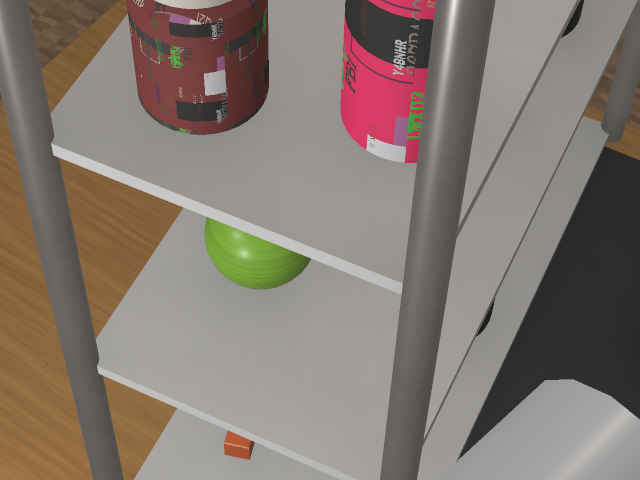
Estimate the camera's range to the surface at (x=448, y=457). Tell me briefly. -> Close to 107.1 centimeters.
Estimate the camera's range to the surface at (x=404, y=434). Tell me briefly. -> Close to 74.2 centimeters.
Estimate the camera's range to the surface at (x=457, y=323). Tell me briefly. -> Close to 89.2 centimeters.
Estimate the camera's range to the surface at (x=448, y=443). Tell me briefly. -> Close to 107.8 centimeters.
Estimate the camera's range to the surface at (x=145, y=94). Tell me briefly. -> Close to 69.3 centimeters.
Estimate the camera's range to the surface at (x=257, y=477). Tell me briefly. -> Close to 105.9 centimeters.
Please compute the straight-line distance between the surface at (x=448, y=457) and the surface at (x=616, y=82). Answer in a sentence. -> My estimate is 35.7 centimeters.
